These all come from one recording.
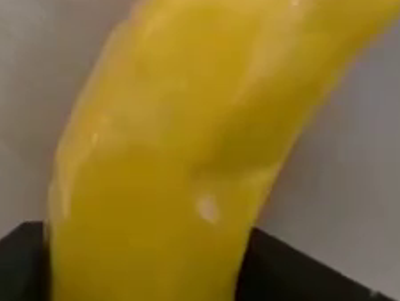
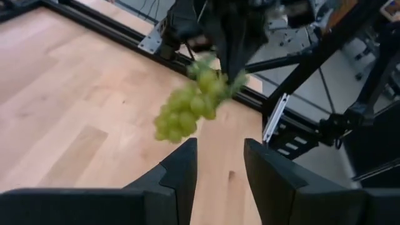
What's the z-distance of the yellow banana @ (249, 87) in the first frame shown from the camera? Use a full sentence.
The picture puts the yellow banana @ (249, 87) in the first frame shown at a depth of 7.7 cm.

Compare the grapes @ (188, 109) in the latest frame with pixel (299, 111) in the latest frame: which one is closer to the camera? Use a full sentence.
Between the grapes @ (188, 109) in the latest frame and pixel (299, 111) in the latest frame, the one that comes first in depth is the grapes @ (188, 109) in the latest frame.

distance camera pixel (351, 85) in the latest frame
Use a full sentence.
Along the camera's viewing axis, pixel (351, 85) in the latest frame is 362.3 cm out.

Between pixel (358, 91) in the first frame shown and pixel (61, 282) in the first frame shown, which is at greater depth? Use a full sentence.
Comparing pixel (358, 91) in the first frame shown with pixel (61, 282) in the first frame shown, the object at greater depth is pixel (358, 91) in the first frame shown.

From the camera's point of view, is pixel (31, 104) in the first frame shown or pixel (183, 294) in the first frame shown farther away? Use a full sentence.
As for pixel (183, 294) in the first frame shown and pixel (31, 104) in the first frame shown, the farther away is pixel (31, 104) in the first frame shown.

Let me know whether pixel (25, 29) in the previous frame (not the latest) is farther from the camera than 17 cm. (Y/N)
N.

